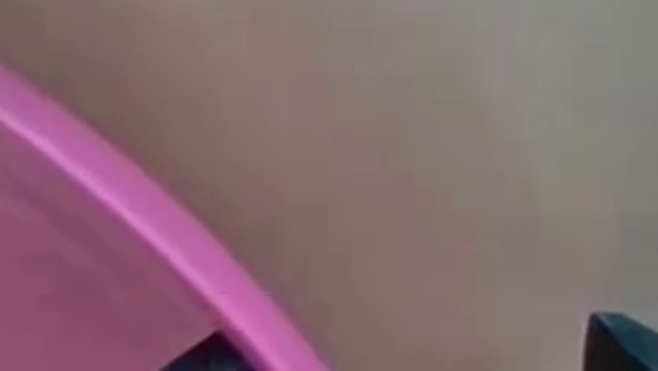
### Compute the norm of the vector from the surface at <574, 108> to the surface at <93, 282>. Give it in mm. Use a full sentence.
The direct distance between the surface at <574, 108> and the surface at <93, 282> works out to 70 millimeters.

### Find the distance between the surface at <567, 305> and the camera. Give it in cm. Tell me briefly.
The depth of the surface at <567, 305> is 11 centimeters.

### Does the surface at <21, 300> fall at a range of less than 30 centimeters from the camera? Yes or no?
Yes.

